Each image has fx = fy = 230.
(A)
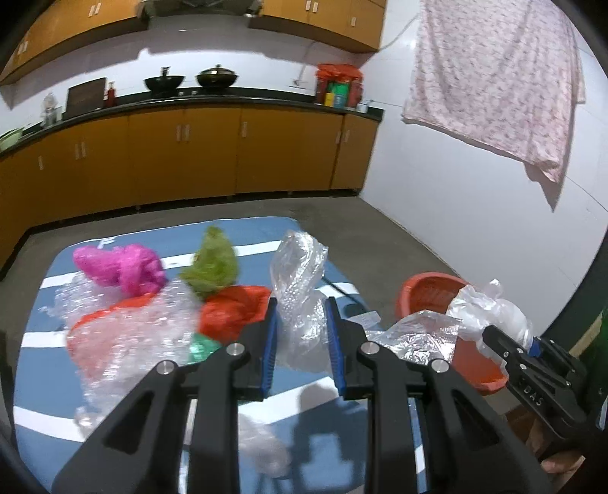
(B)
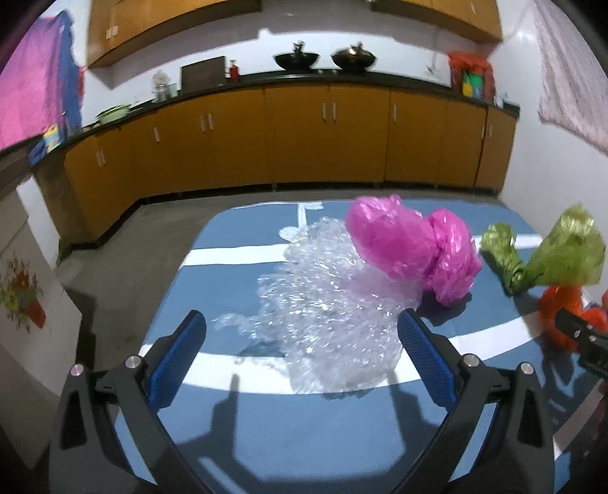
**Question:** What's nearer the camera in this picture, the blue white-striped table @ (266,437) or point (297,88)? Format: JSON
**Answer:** {"answer": "blue white-striped table @ (266,437)"}

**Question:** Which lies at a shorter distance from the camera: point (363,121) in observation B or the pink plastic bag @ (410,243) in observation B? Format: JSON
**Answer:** {"answer": "pink plastic bag @ (410,243) in observation B"}

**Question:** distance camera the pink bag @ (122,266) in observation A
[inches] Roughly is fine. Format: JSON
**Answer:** {"answer_in": 9}

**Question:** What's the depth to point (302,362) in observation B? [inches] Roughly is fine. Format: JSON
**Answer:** {"answer_in": 6}

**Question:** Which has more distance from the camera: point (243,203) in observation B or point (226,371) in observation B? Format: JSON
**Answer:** {"answer": "point (243,203) in observation B"}

